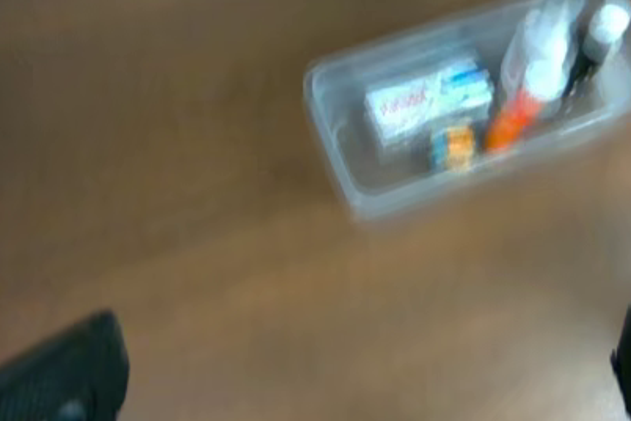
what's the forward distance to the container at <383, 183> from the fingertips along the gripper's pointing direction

Something like 380 mm.

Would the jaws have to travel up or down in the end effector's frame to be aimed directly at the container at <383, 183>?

You'd move down.

